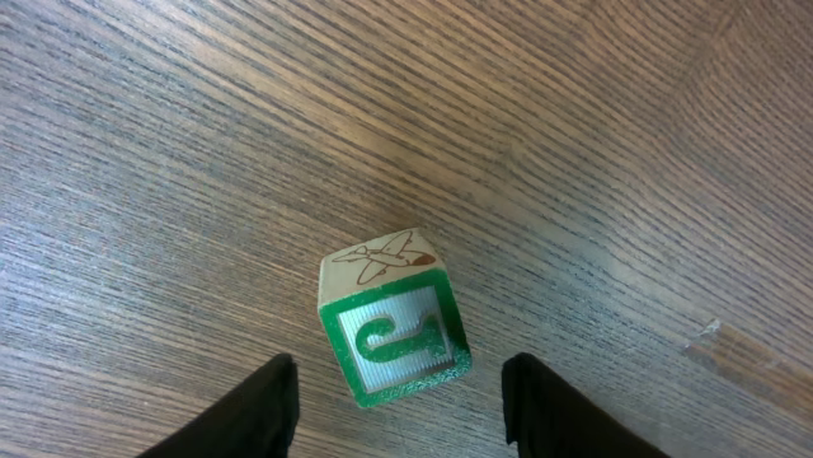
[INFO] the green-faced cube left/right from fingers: 0.3 centimetres left
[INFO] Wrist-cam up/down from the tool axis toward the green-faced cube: up
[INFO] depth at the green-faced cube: 9.0 centimetres
